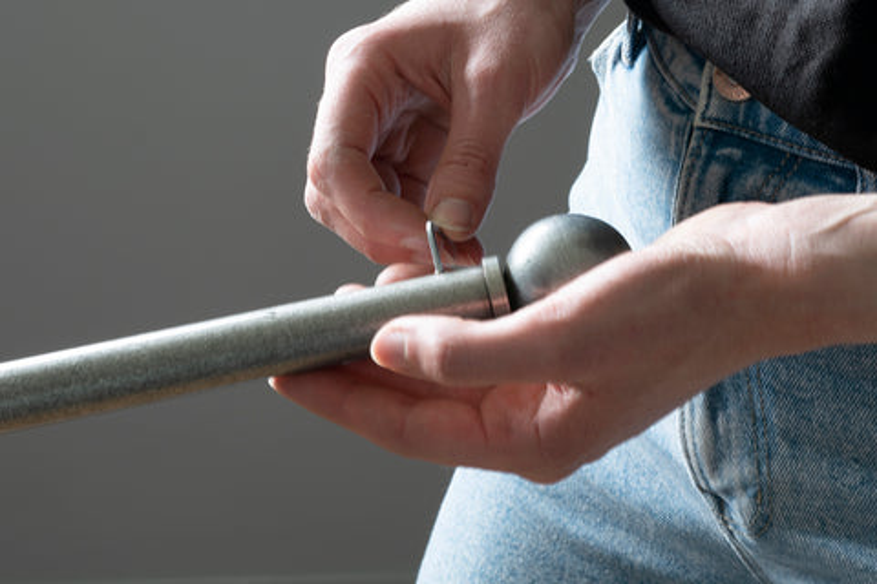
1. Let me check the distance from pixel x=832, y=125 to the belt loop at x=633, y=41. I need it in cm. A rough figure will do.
Approximately 14 cm.
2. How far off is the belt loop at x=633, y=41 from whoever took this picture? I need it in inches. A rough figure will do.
It's 27 in away.
